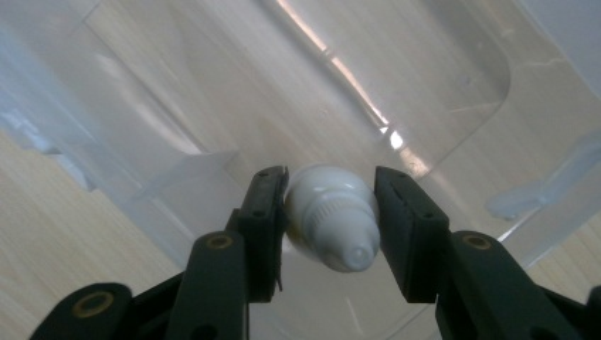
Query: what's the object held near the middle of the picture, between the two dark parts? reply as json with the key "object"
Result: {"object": "small white bottle"}
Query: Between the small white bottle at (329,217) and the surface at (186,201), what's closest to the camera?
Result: the small white bottle at (329,217)
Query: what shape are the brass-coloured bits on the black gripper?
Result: they're round, like little rings.
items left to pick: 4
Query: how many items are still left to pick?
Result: 4 items
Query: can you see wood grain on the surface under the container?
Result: yes, the pale surface underneath has visible wood grain.
